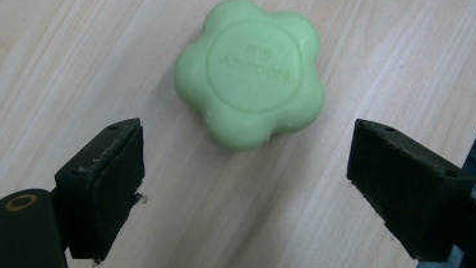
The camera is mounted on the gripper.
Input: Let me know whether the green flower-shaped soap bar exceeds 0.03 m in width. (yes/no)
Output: Yes.
